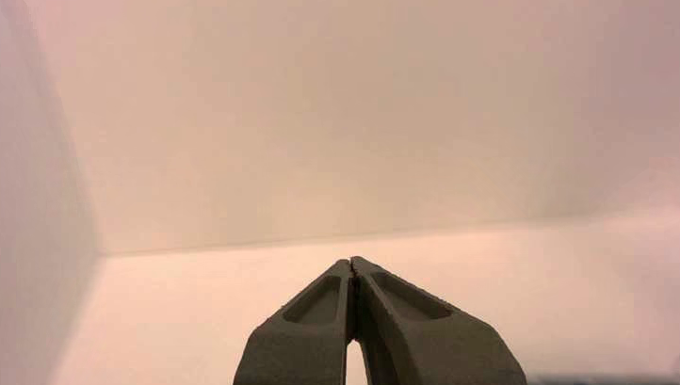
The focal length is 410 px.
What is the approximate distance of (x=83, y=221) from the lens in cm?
60.5

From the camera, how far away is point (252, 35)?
1.703ft

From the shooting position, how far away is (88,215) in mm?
614

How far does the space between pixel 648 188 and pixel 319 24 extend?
27.32 inches

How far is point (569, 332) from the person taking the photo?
589 mm

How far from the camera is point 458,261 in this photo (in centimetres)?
70.0

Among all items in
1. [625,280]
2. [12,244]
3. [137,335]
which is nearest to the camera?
[12,244]

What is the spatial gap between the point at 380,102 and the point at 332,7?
146 millimetres

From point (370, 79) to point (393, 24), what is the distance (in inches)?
2.99

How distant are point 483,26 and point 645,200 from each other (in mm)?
521

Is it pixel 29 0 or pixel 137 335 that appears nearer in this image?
pixel 29 0

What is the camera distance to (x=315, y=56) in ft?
1.790

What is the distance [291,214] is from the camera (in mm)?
680

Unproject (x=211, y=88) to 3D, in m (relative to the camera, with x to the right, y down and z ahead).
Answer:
(-0.173, -0.140, 0.546)

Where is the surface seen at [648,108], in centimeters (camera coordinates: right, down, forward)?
(50.2, -13.7, 68.4)

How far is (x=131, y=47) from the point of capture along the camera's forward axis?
1.648ft

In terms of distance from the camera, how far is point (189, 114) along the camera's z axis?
561 mm

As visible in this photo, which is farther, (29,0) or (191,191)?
(191,191)

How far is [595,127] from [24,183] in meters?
0.835

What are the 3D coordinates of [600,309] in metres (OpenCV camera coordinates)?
(0.396, 0.179, 0.628)

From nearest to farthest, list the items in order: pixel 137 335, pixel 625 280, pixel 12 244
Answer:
pixel 12 244
pixel 137 335
pixel 625 280

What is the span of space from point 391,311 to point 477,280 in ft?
2.035

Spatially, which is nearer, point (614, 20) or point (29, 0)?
point (29, 0)
